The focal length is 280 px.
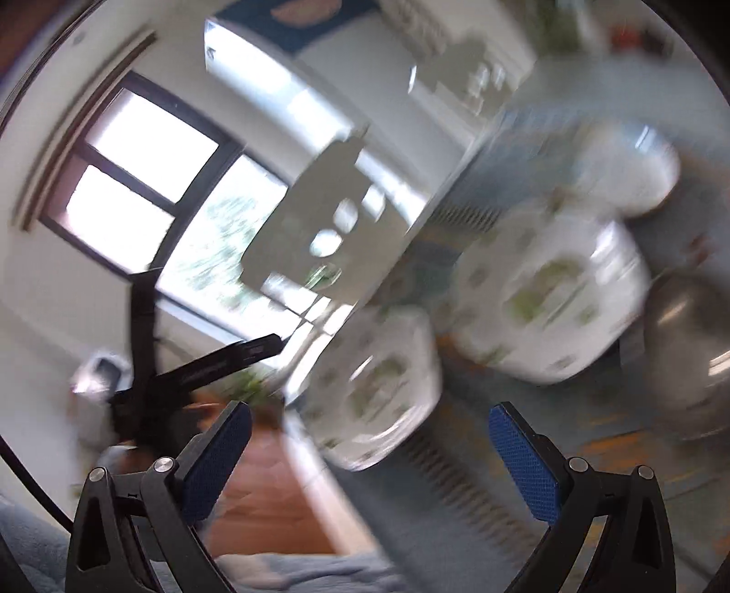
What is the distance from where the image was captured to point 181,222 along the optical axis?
127.2 centimetres

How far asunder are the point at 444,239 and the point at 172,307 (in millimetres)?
1781

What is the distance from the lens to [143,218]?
1133 millimetres

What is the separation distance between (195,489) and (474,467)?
0.227 metres

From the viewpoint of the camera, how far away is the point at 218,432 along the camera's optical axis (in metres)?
0.081

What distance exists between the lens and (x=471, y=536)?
181 mm

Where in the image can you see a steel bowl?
(685, 337)

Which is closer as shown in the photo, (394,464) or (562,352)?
(562,352)

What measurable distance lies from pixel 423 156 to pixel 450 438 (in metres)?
1.132

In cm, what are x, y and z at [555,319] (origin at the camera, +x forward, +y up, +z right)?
(22.3, 0.4, 17.7)

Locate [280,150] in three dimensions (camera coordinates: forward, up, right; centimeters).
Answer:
(126.3, 94.2, -47.7)

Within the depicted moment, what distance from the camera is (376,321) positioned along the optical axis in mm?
348

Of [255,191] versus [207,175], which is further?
[255,191]

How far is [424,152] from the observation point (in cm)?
100.8

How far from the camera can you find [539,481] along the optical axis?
0.064 metres

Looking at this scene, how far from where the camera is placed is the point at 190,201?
1.245m

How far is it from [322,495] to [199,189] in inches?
69.33
